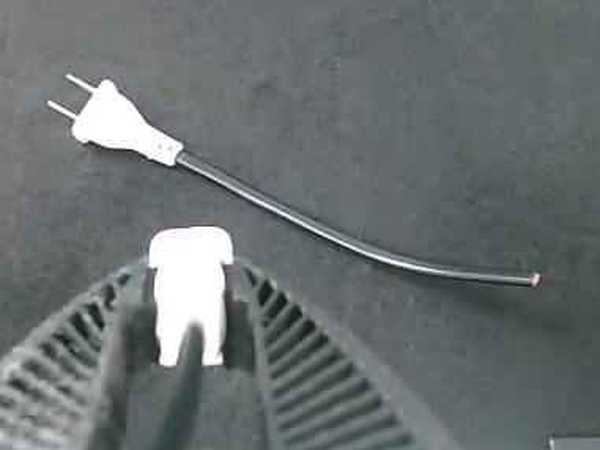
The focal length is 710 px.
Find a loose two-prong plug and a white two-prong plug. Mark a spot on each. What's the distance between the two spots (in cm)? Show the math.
Loose two-prong plug: pixel (118, 118), depth: about 26.4 cm
White two-prong plug: pixel (191, 304), depth: about 12.4 cm
Offset across the image: about 5.5 cm
Depth offset = 26.4 - 12.4 = 14.0 cm
Distance = sqrt(offset across the image^2 + depth offset^2) = sqrt(5.5^2 + 14.0^2) = 15.0 cm
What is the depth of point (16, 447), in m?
0.086
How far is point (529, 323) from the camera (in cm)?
22.0
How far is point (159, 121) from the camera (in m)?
0.268
